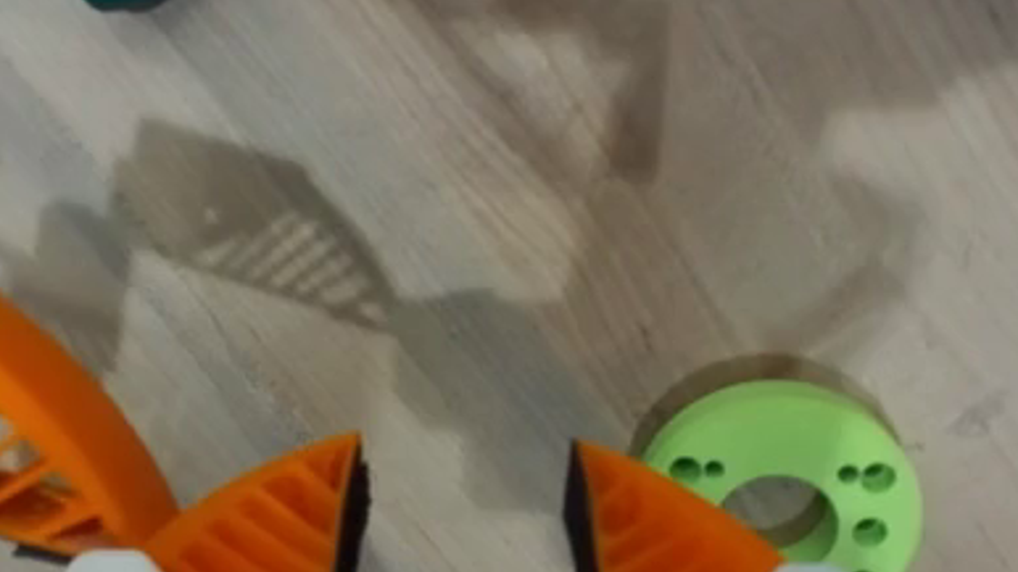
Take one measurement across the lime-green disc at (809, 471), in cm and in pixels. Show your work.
Physical span ≈ 8.2 cm
Opposite edges: (702, 398), (916, 543)
Apparent span = √((916 - 702)² + (543 - 398)²) = 258 px
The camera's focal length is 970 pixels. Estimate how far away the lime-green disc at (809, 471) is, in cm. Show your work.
Distance = focal length × physical span / apparent span = 970 × 8.2 / 258 = 30.8 cm
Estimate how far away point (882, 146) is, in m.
0.280
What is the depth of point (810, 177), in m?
0.286
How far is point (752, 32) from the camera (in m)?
0.274
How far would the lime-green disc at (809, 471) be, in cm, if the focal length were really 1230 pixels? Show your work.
Distance = focal length × physical span / apparent span = 1230 × 8.2 / 258 = 39.1 cm
